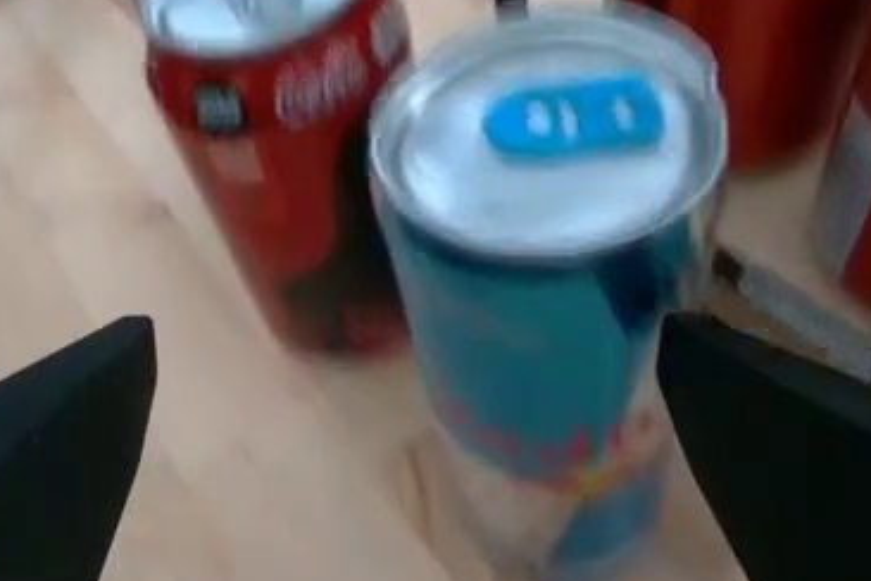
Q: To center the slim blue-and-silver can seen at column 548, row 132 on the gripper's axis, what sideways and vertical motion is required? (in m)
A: 0.018m right, then 0.028m up.
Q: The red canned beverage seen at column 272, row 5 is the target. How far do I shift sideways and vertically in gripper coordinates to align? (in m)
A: 0.026m left, then 0.038m up.
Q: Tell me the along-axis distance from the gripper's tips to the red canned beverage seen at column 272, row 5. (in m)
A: ~0.078m.
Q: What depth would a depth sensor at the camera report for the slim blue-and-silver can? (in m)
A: ~0.109m.
